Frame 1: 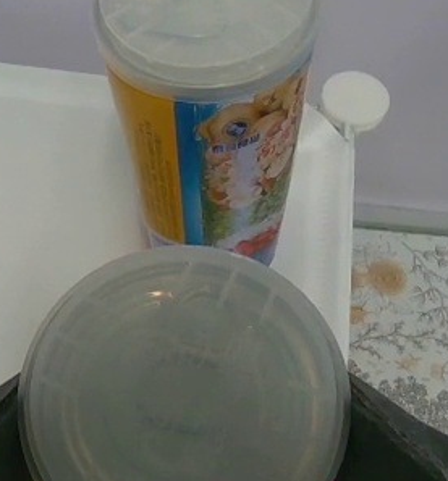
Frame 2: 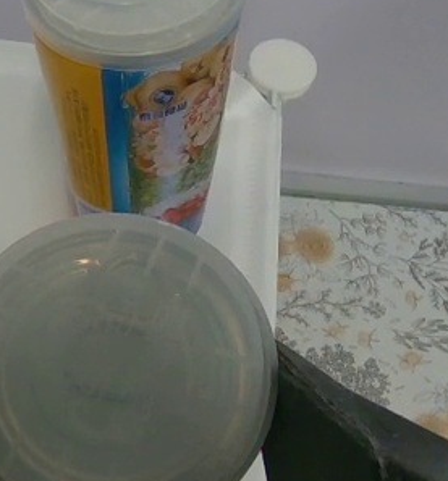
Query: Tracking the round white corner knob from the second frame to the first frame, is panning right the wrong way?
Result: No.
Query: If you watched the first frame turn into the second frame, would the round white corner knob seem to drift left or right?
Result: Left.
